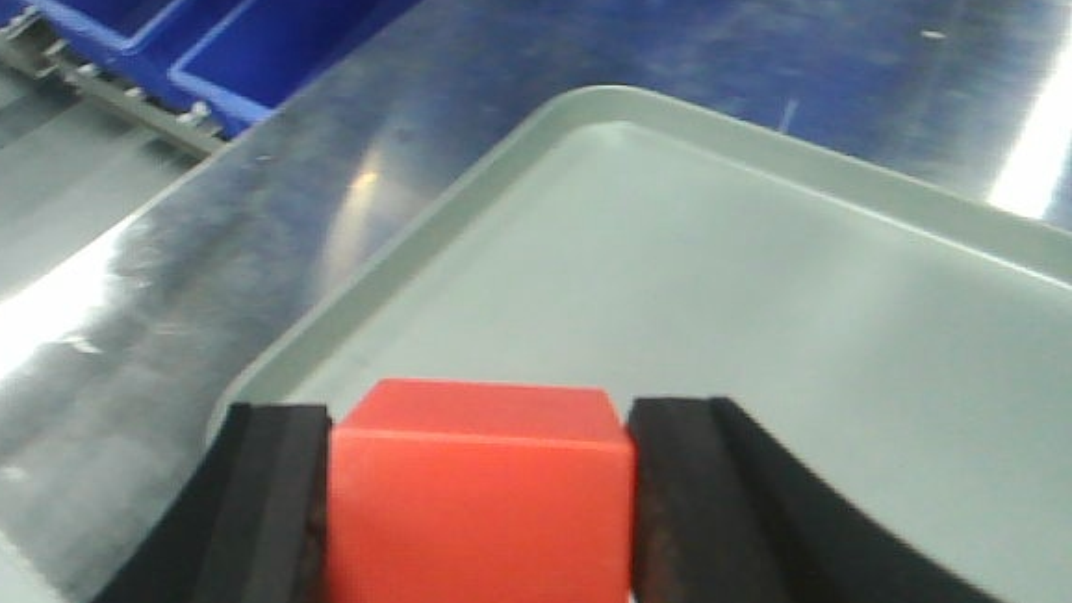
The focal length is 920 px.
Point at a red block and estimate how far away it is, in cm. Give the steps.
Location: (481, 555)
Endpoints: (329, 535), (629, 535)
Span in pixels = 629 - 329 = 300 px
Actual span ~ 2.9 cm
Depth = focal length * actual span / span in pixels = 920 * 2.9 / 300 = 8.9 cm
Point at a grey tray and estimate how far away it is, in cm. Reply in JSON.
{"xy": [646, 245], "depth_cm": 37.3}
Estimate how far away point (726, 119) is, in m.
0.396
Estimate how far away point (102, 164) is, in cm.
164.5
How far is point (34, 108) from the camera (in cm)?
182.6
